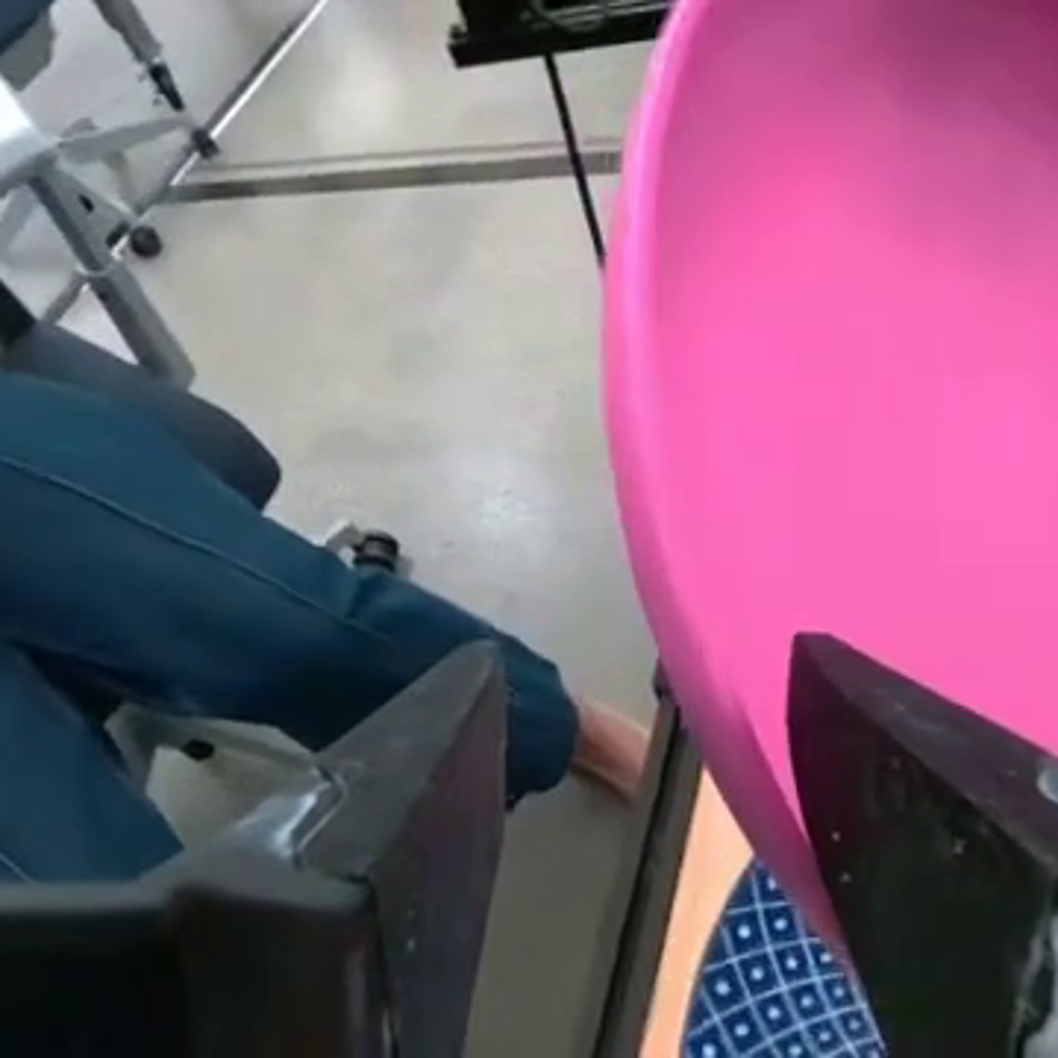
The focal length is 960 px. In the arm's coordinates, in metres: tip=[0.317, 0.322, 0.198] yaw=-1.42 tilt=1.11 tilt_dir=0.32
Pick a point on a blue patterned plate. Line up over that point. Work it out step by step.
Blue patterned plate: at (780, 1009)
Going straight down, the gripper lands at: (650, 685)
Gap right in the picture ≈ -0.012 m (as if seen from straight overhead; perspective puts the point's pixel right of the landing spot)
Gap up in the picture ≈ 0.010 m (as if seen from straight overhead; perspective puts the point's pixel below the landing spot)
Picture right, in the arm's axes = (cos(yaw), sin(yaw)) = (cos(-1.42), sin(-1.42)) = (0.150, -0.989)
Picture up, in the arm's axes = (-sin(yaw), cos(yaw)) = (0.989, 0.150)
Move = gap right · picture right + gap up · picture up = -0.012 · (0.150, -0.989) + 0.010 · (0.989, 0.150) = (0.008, 0.013) m
Target = tip + move = (0.317, 0.322) + (0.008, 0.013) = (0.325, 0.335) m
Distance to move = √(0.008² + 0.013²) = 0.015 m
Lined up already (within 0.02 m)? 0.015 < 0.02, so yes
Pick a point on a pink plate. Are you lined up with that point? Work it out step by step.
Pink plate: at (983, 459)
Going straight down, the gripper lands at: (650, 685)
Gap right in the picture ≈ 0.053 m
Gap up in the picture ≈ 0.062 m
Picture right, in the arm's axes = (cos(yaw), sin(yaw)) = (cos(-1.42), sin(-1.42)) = (0.150, -0.989)
Picture up, in the arm's axes = (-sin(yaw), cos(yaw)) = (0.989, 0.150)
Move = gap right · picture right + gap up · picture up = 0.053 · (0.150, -0.989) + 0.062 · (0.989, 0.150) = (0.069, -0.043) m
Target = tip + move = (0.317, 0.322) + (0.069, -0.043) = (0.386, 0.279) m
Distance to move = √(0.069² + (-0.043)²) = 0.081 m
Lined up (within 0.02 m)? 0.081 ≥ 0.02, so no
